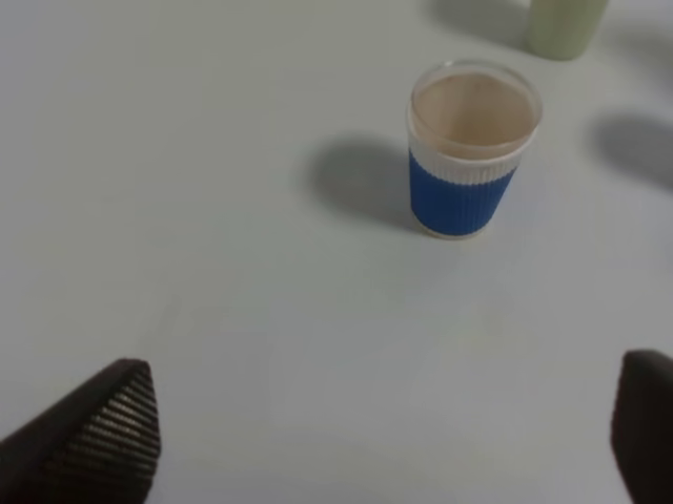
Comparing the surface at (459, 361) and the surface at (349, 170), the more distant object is the surface at (349, 170).
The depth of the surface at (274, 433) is 0.223 metres.
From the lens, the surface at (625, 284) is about 0.254 metres away.
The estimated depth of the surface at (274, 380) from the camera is 0.233 metres.
